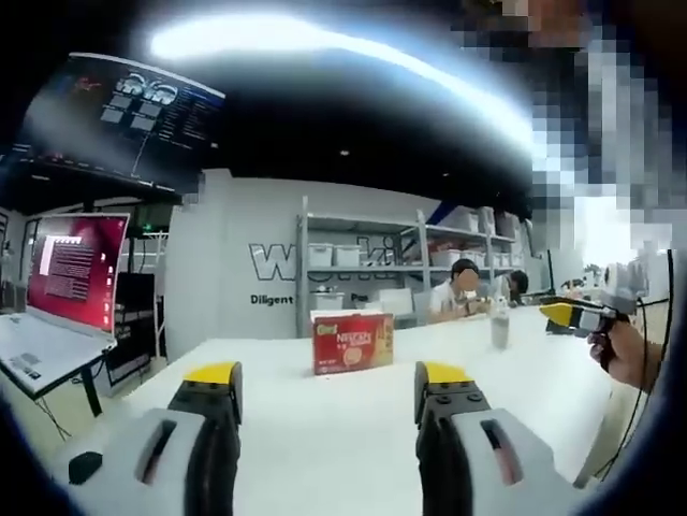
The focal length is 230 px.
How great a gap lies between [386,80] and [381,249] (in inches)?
87.83

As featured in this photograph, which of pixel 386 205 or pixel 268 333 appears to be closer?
pixel 268 333

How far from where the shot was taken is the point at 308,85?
1.54 m

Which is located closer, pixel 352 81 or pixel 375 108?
pixel 352 81

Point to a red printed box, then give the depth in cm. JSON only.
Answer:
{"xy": [352, 342], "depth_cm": 60.9}

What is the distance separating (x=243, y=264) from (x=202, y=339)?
1.04m

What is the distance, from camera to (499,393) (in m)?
0.30

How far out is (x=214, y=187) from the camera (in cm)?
243.2

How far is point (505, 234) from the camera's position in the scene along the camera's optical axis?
3.78m

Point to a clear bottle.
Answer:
(499,321)

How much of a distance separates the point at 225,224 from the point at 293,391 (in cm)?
260.2

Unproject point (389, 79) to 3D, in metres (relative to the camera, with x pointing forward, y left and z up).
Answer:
(1.468, -0.470, 1.581)

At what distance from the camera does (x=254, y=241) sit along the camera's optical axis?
8.850ft

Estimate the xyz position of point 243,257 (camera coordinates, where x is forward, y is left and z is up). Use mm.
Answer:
(2624, 1133, 34)

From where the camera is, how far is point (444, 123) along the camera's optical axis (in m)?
1.94

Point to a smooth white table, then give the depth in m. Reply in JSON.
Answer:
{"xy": [322, 430], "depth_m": 0.292}

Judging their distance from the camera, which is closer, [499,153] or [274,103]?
[274,103]

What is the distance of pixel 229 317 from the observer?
2.46 metres

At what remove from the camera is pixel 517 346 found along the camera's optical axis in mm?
544

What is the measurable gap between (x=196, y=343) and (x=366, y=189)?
310.9cm
